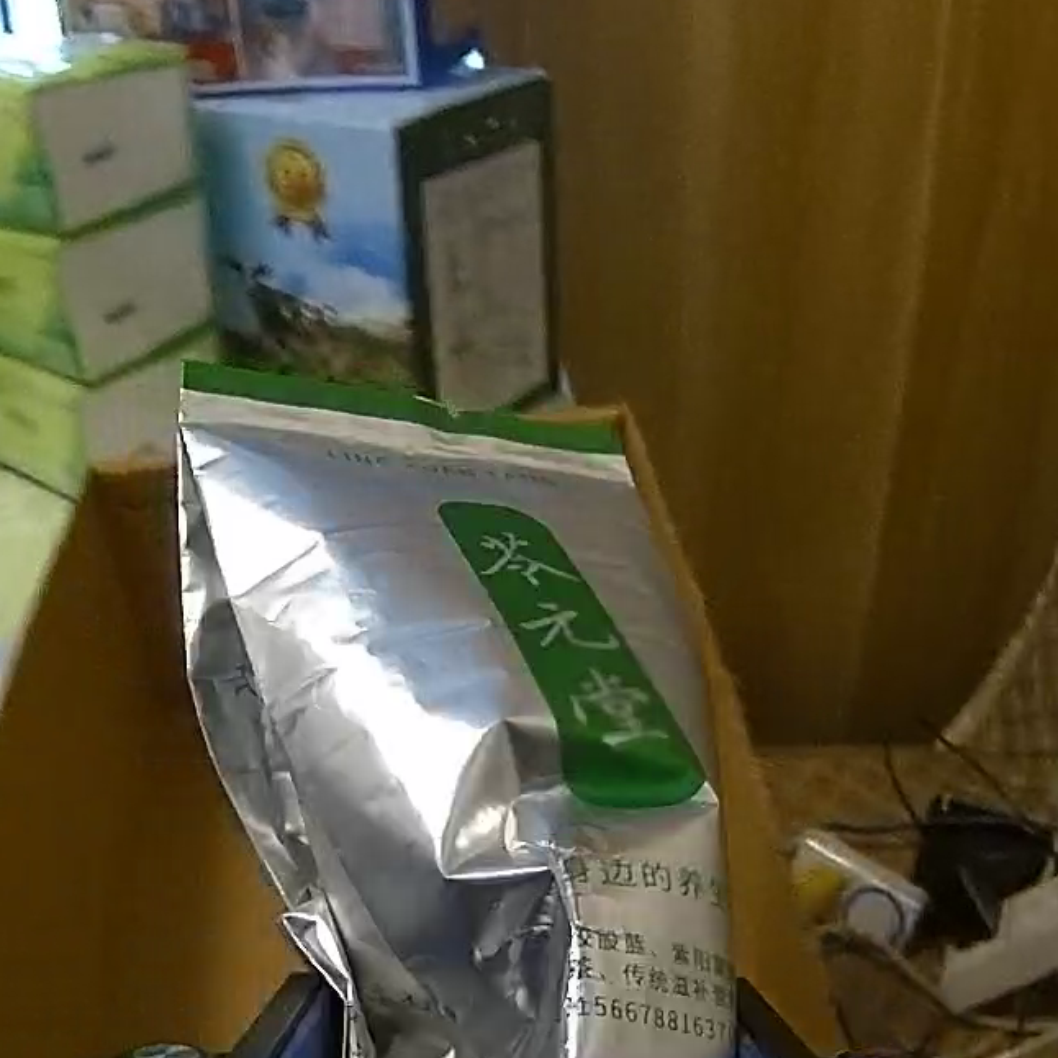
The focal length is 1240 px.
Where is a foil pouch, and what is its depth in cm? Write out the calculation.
Pixel: (443, 665)
Endpoints: (264, 865), (720, 832)
Size in pixels = √((720 - 264)² + (865 - 832)²) = 457 px
Actual size ≈ 5.0 cm
Distance from the camera = focal length · actual size / size in pixels = 1240 · 5.0 / 457 = 13.6 cm
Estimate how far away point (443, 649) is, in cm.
13.2
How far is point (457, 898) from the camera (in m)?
0.121
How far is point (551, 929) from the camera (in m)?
0.117
